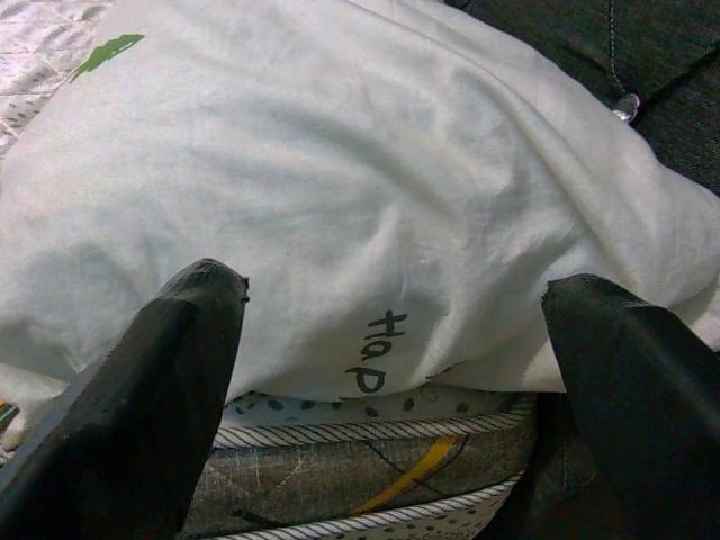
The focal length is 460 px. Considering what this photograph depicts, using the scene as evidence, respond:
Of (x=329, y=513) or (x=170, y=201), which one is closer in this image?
(x=170, y=201)

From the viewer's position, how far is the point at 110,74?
23.2 cm

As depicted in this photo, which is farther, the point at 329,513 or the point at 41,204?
the point at 329,513

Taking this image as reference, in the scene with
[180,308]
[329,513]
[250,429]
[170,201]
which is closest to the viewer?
[180,308]

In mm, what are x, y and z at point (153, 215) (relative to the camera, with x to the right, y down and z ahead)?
(-86, -21, 192)

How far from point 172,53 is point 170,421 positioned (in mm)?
220

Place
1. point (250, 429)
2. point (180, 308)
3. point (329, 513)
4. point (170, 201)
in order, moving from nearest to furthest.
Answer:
point (180, 308)
point (170, 201)
point (250, 429)
point (329, 513)

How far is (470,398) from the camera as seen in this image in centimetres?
27.7

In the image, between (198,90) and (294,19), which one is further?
(294,19)

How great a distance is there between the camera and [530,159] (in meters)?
0.188

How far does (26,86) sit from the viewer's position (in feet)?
1.582

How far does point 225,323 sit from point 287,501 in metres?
0.203

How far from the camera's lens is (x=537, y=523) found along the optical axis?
1.074 ft

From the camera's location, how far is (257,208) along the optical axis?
19.2 centimetres

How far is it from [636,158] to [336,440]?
0.198m

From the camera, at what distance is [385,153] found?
19.2 centimetres

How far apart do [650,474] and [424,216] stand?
0.440 ft

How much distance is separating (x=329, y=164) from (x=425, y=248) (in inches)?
2.11

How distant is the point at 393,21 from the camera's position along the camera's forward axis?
0.221 m

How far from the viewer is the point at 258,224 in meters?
0.192

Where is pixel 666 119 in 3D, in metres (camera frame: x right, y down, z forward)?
(0.149, -0.071, 0.224)

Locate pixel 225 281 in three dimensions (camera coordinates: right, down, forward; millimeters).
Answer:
(-27, 3, 91)

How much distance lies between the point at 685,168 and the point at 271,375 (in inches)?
8.32
